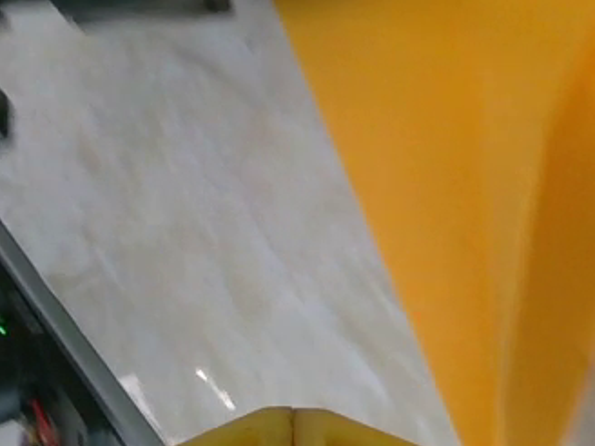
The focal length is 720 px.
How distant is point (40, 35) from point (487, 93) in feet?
0.774

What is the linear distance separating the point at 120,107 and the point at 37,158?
0.110 m

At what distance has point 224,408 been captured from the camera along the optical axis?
0.806 ft

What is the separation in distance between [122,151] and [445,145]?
15.6 cm

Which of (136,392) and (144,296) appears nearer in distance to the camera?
(144,296)

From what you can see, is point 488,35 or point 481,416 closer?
point 488,35

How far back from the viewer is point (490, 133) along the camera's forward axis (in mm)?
132

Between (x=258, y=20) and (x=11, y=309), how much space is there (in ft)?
0.999

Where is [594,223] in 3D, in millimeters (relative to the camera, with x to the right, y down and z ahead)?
(49, 0, 120)

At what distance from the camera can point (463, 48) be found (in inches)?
5.19

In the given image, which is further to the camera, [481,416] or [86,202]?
[86,202]

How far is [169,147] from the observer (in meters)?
0.234

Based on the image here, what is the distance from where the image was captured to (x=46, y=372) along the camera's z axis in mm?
386

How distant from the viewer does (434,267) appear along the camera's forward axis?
0.152 m

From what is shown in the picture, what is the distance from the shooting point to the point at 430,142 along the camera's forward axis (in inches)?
5.68

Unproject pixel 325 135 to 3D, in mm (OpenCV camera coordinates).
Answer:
(7, -21, 170)

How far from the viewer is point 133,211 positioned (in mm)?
268
